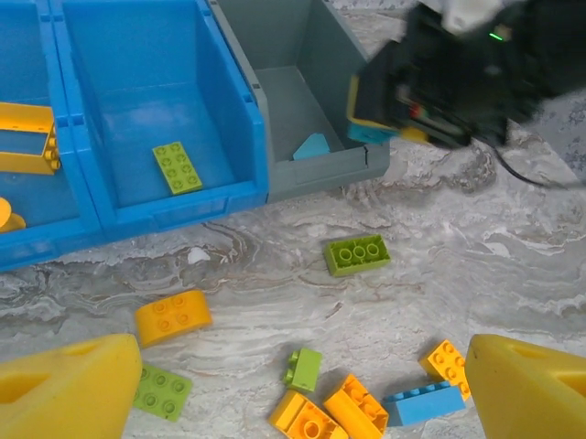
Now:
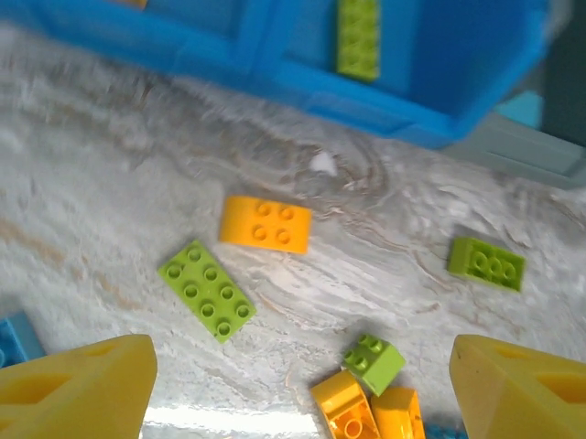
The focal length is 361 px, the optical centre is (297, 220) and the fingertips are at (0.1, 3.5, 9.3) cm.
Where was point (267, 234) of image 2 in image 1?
[170, 322]
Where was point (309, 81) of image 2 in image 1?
[143, 212]
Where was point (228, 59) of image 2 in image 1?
[81, 229]
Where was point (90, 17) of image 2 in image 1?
out of view
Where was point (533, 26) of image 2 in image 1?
[250, 111]
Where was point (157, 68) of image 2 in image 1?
[48, 258]
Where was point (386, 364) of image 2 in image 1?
[306, 364]
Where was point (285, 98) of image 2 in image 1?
[141, 229]
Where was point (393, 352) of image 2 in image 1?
[307, 353]
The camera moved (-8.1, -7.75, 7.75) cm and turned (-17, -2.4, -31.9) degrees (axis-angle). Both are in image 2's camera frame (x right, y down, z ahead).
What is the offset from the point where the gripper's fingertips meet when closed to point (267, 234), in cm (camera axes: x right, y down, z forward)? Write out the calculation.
Match in image 1: (170, 322)
Lens distortion: small
With the camera's turn undone = (170, 322) rotated by (17, 2.4, 31.9) degrees = (182, 141)
Disparity in y = 141 − 234 = -93 px
Pixels from centre = 141 − 220 = -79 px
Depth = (focal length × move down − pixels from centre × move ahead) ÷ disparity = (361 × (-7.75) − (-79) × 7.75) ÷ (-93) = (-2797.75 − (-612.25)) ÷ (-93) = -2185.5 ÷ (-93) = 23.5 cm
Right of the camera = (x − centre x) × depth ÷ focal length = (267 − 297) × 23.5 ÷ 361 = -2.0 cm
Down from the camera = (y − centre y) × depth ÷ focal length = (234 − 220) × 23.5 ÷ 361 = 0.9 cm
Offset = (right, down, depth) − fingertips = (-2.0, 0.9, 23.5) − (0.1, 3.5, 9.3) = (-2.1, -2.6, 14.2) cm
Between the fingers? no
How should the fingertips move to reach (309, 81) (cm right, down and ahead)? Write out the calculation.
Match in image 1: (143, 212)
Lens distortion: small
With the camera's turn undone = (143, 212) rotated by (17, 2.4, 31.9) degrees = (207, 23)
Disparity in x = 207 − 309 = -102 px
Pixels from centre = 207 − 297 = -90 px
Depth = (focal length × move right − pixels from centre × move ahead) ÷ disparity = (361 × (-8.1) − (-90) × 7.75) ÷ (-102) = (-2924.1 − (-697.5)) ÷ (-102) = -2226.6 ÷ (-102) = 21.8 cm
Right of the camera = (x − centre x) × depth ÷ focal length = (309 − 297) × 21.8 ÷ 361 = 0.7 cm
Down from the camera = (y − centre y) × depth ÷ focal length = (81 − 220) × 21.8 ÷ 361 = -8.4 cm
Offset = (right, down, depth) − fingertips = (0.7, -8.4, 21.8) − (0.1, 3.5, 9.3) = (0.6, -11.9, 12.5) cm
Between the fingers? no
